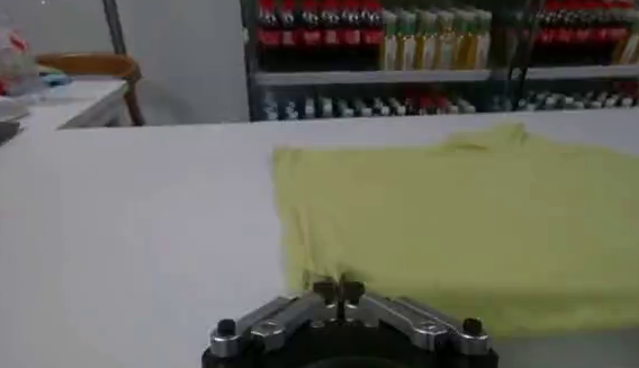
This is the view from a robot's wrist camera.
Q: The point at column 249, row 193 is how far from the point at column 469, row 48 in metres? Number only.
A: 1.27
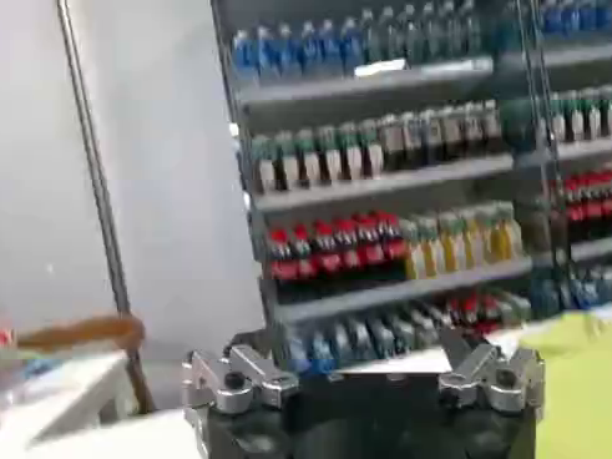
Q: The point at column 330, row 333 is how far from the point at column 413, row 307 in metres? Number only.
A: 0.35
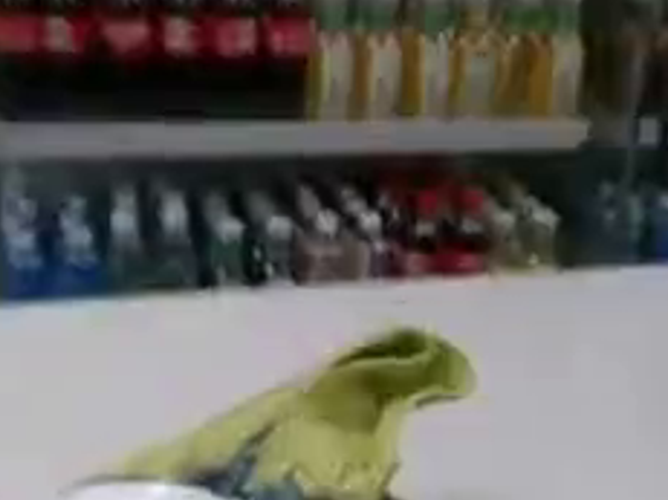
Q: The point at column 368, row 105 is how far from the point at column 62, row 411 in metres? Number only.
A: 0.97
